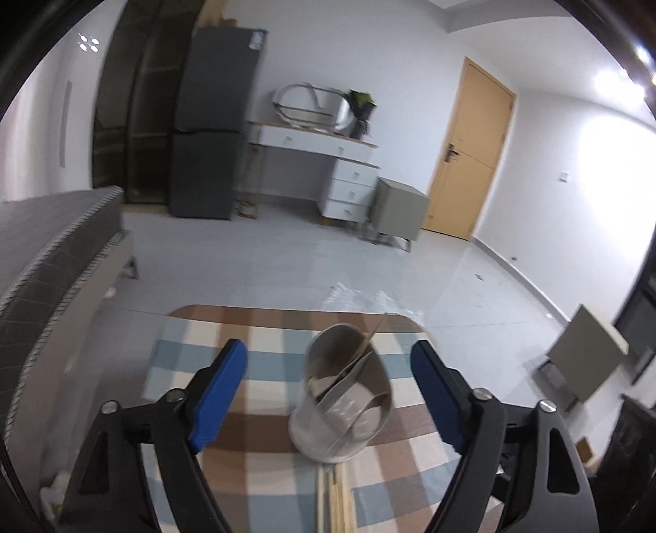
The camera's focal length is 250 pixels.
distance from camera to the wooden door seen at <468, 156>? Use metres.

The depth of the wooden door seen at <468, 156> is 2.24 m.

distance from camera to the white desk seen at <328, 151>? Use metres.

The depth of the white desk seen at <328, 151> is 1.58 m.

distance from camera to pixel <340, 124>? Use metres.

The depth of pixel <340, 124> is 1.83 m.

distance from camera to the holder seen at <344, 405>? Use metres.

The depth of the holder seen at <344, 405> is 0.29 m.

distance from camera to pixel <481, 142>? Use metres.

The depth of pixel <481, 142> is 2.16 m.

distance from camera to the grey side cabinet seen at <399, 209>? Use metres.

The depth of the grey side cabinet seen at <399, 209> is 1.73 m.

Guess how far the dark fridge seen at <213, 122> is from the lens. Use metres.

In camera coordinates, the dark fridge seen at <213, 122> has a depth of 1.24 m.

